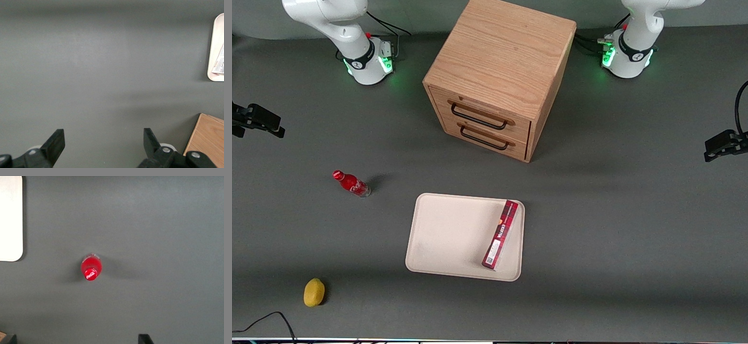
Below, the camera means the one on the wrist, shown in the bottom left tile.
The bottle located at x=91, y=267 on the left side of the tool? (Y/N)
N.
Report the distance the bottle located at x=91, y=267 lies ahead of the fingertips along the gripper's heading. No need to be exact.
0.33 metres ahead.
